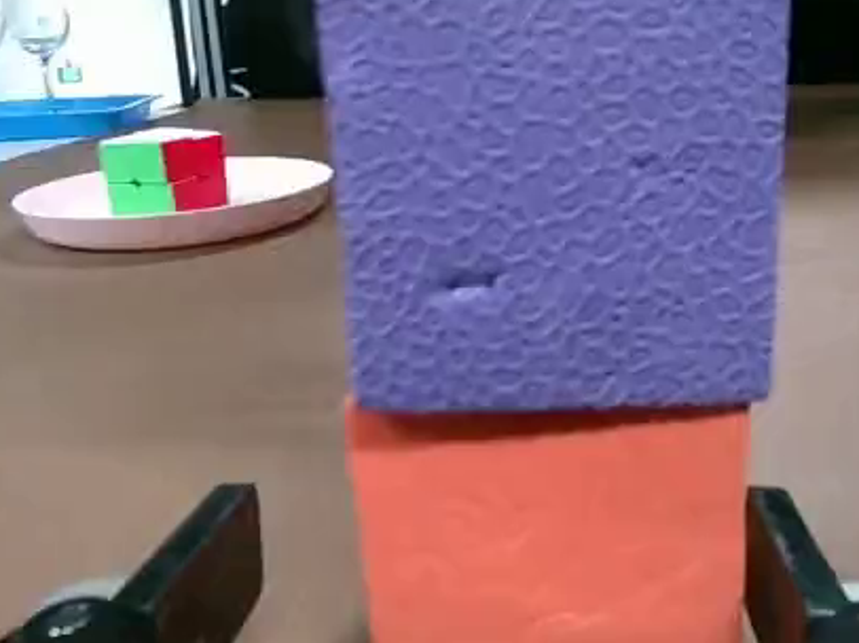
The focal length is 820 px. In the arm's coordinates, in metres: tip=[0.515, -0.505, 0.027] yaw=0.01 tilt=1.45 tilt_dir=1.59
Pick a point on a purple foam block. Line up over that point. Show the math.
Purple foam block: at (559, 189)
Where the gripper would land: (516, 623)
Gap right in the picture ≈ 0.014 m
Gap up in the picture ≈ -0.033 m, after correcting for the viewing angle (in raw pixels, the point is above the landing spot)
Picture right, in the arm's axes = (cos(yaw), sin(yaw)) = (cos(0.01), sin(0.01)) = (1.000, 0.010)
Picture up, in the arm's axes = (-sin(yaw), cos(yaw)) = (-0.010, 1.000)
Move = gap right × picture right + gap up × picture up = 0.014 × (1.000, 0.010) + (-0.033) × (-0.010, 1.000) = (0.014, -0.033) m
Target = tip + move = (0.515, -0.505) + (0.014, -0.033) = (0.529, -0.538) m
Length of the move = √(0.014² + (-0.033)²) = 0.036 m
Already lined up (within 0.02 m)? 0.036 ≥ 0.02, so no
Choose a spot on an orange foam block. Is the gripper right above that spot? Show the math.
Orange foam block: at (549, 561)
Where the gripper would land: (516, 623)
Gap right in the picture ≈ 0.009 m
Gap up in the picture ≈ -0.030 m, after correcting for the viewing angle (in raw pixels, the point is above the landing spot)
Picture right, in the arm's axes = (cos(yaw), sin(yaw)) = (cos(0.01), sin(0.01)) = (1.000, 0.010)
Picture up, in the arm's axes = (-sin(yaw), cos(yaw)) = (-0.010, 1.000)
Move = gap right × picture right + gap up × picture up = 0.009 × (1.000, 0.010) + (-0.030) × (-0.010, 1.000) = (0.009, -0.030) m
Target = tip + move = (0.515, -0.505) + (0.009, -0.030) = (0.524, -0.535) m
Length of the move = √(0.009² + (-0.030)²) = 0.031 m
Lined up (within 0.02 m)? 0.031 ≥ 0.02, so no
